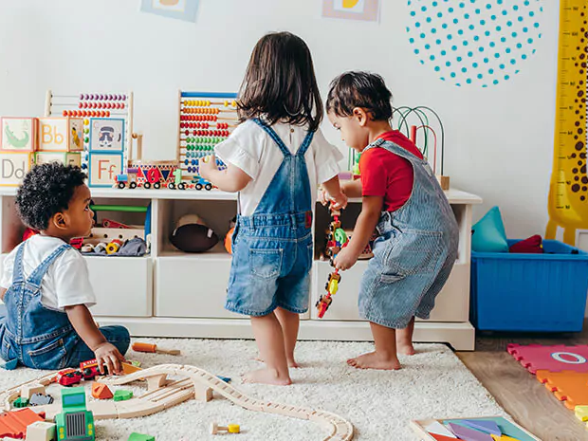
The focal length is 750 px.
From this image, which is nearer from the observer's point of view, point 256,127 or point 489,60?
point 256,127

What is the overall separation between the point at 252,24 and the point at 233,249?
1.16 meters

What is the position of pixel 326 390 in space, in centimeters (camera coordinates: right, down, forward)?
(8, 43, 190)

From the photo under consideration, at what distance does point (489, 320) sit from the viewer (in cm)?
254

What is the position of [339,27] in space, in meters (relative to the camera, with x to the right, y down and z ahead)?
(0.17, -0.72, 2.79)

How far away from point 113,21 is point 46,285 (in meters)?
1.21

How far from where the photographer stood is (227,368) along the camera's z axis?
2062 mm

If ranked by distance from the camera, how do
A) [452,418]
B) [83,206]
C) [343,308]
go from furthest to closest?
[343,308] → [83,206] → [452,418]

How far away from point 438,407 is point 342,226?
1026mm

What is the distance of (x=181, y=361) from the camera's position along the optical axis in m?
2.12

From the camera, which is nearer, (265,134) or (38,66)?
(265,134)

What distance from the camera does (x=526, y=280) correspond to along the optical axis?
8.30 ft

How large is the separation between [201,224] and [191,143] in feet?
1.02

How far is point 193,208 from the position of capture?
2.80 m

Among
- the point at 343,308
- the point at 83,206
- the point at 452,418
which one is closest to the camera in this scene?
the point at 452,418

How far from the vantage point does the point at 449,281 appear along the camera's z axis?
2.43 metres

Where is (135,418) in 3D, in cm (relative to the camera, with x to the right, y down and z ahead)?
(-35, 44, 164)

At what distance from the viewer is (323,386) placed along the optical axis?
1935 mm

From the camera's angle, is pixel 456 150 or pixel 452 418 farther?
pixel 456 150

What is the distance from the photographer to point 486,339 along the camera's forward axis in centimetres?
255

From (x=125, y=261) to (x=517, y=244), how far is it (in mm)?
1347

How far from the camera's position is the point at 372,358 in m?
2.14

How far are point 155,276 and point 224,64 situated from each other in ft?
2.84
